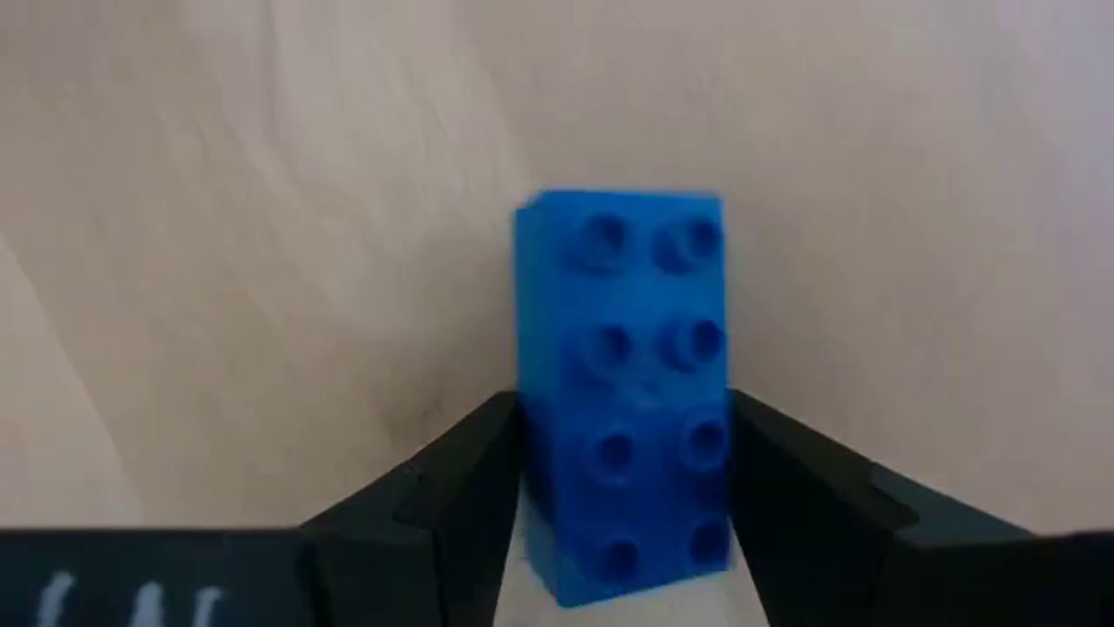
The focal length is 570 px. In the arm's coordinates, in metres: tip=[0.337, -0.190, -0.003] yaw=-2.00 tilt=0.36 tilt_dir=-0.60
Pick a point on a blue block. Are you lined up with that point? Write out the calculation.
Blue block: pixel (622, 384)
Where the gripper would land: (613, 412)
Gap right in the image ~ -0.003 m
Gap up in the image ~ 0.009 m
Image right, in the arm's axes = (cos(yaw), sin(yaw)) = (cos(-2.00), sin(-2.00)) = (-0.416, -0.909)
Image up, in the arm's axes = (-sin(yaw), cos(yaw)) = (0.909, -0.416)
Move = gap right * image right + gap up * image up = -0.003 * (-0.416, -0.909) + 0.009 * (0.909, -0.416) = (0.009, -0.001) m
Target = tip + move = (0.337, -0.190) + (0.009, -0.001) = (0.346, -0.191) m
Distance to move = sqrt(0.009**2 + (-0.001)**2) = 0.009 m
Lined up (within 0.02 m)? 0.009 < 0.02, so yes
